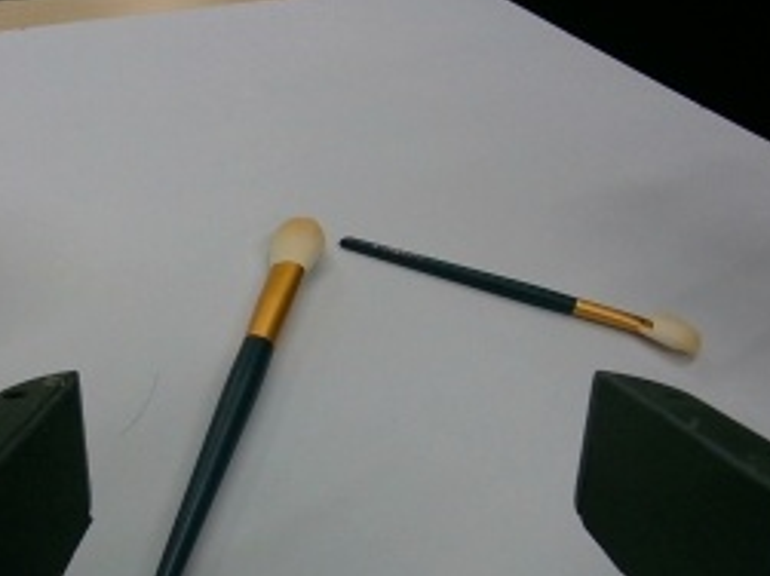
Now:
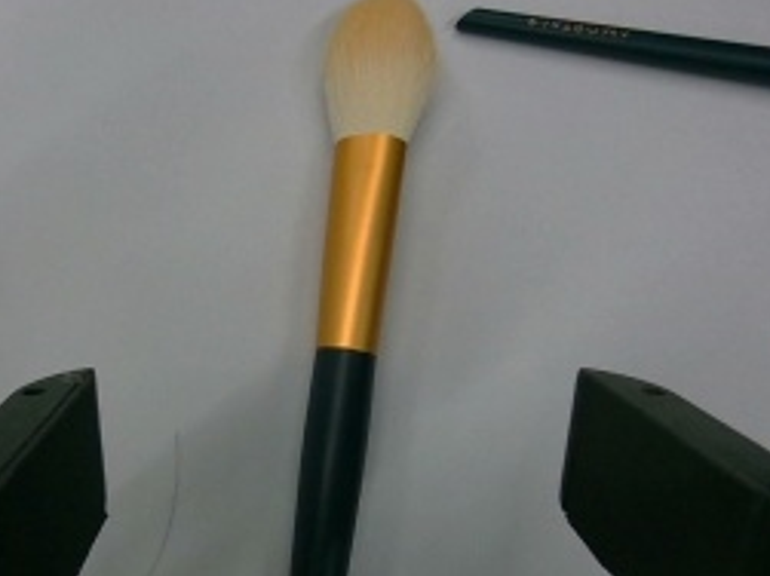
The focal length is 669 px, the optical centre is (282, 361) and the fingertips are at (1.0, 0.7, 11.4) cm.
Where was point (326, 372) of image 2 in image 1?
[248, 344]
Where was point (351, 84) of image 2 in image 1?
[281, 242]
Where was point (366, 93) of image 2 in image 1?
[289, 245]
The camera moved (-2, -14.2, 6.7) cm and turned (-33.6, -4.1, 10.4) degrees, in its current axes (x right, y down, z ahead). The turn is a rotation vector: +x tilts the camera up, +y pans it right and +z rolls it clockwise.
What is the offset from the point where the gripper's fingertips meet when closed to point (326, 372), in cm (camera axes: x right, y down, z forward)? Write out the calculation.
Match in image 1: (248, 344)
Lens distortion: small
Corrected for the turn = (248, 344) rotated by (33.6, 4.1, -10.4) degrees = (250, -102)
Disparity in y = -102 - 372 = -474 px
Pixels from centre = -102 - 361 = -463 px
Depth = (focal length × move down - pixels from centre × move ahead) / disparity = (669 × (-14.2) - (-463) × 6.7) / (-474) = (-9499.8 - (-3102.1)) / (-474) = -6397.7 / (-474) = 13.5 cm
Right of the camera = (x - centre x) × depth / focal length = (326 - 282) × 13.5 / 669 = 0.9 cm
Down from the camera = (y - centre y) × depth / focal length = (372 - 361) × 13.5 / 669 = 0.2 cm
Offset = (right, down, depth) - fingertips = (0.9, 0.2, 13.5) - (1.0, 0.7, 11.4) = (-0.1, -0.5, 2.1) cm
Between the fingers? no
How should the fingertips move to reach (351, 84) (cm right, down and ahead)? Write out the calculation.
Match in image 1: (281, 242)
Lens distortion: small
Corrected for the turn = (281, 242) rotated by (33.6, 4.1, -10.4) degrees = (264, -278)
Disparity in y = -278 - 84 = -362 px
Pixels from centre = -278 - 361 = -639 px
Depth = (focal length × move down - pixels from centre × move ahead) / disparity = (669 × (-14.2) - (-639) × 6.7) / (-362) = (-9499.8 - (-4281.3)) / (-362) = -5218.5 / (-362) = 14.4 cm
Right of the camera = (x - centre x) × depth / focal length = (351 - 282) × 14.4 / 669 = 1.5 cm
Down from the camera = (y - centre y) × depth / focal length = (84 - 361) × 14.4 / 669 = -6.0 cm
Offset = (right, down, depth) - fingertips = (1.5, -6.0, 14.4) - (1.0, 0.7, 11.4) = (0.5, -6.7, 3.0) cm
Between the fingers? no
